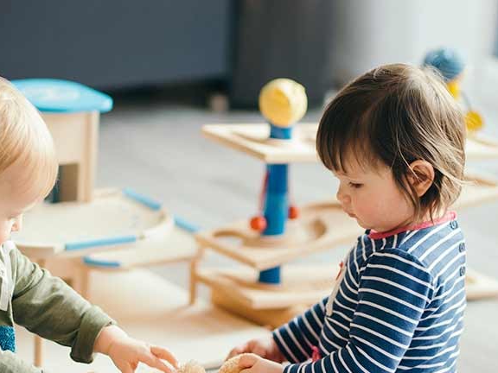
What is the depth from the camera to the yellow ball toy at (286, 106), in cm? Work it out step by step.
Opposite edges: (283, 78), (283, 128)
Physical size across the view ~ 6.8 cm
Apparent size = 128 - 78 = 50 px
Focal length ~ 1930 px
Depth = focal length * physical size / apparent size = 1930 * 6.8 / 50 = 262.5 cm
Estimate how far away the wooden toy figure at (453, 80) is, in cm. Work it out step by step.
Opposite edges: (429, 50), (482, 128)
Physical size across the view ~ 13.6 cm
Apparent size = sqrt((482 - 429)**2 + (128 - 50)**2) = 94 px
Depth = focal length * physical size / apparent size = 1930 * 13.6 / 94 = 279.2 cm
